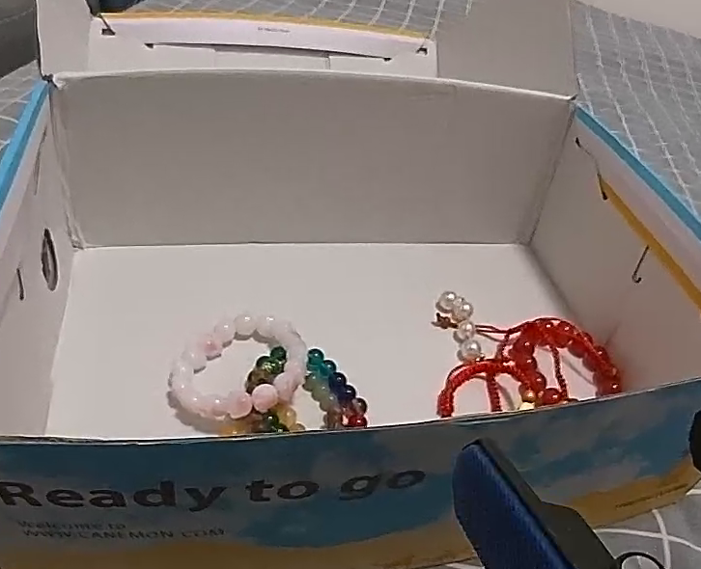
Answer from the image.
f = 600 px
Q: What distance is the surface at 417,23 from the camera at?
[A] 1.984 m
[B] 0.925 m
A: [B] 0.925 m
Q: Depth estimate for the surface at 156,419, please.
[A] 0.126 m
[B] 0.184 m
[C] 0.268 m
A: [C] 0.268 m
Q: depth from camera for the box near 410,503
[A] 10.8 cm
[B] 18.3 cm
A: [B] 18.3 cm
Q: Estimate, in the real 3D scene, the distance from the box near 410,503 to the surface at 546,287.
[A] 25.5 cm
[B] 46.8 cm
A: [A] 25.5 cm
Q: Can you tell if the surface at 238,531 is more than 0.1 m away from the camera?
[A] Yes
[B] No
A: [A] Yes
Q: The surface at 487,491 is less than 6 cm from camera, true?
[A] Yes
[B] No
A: [B] No
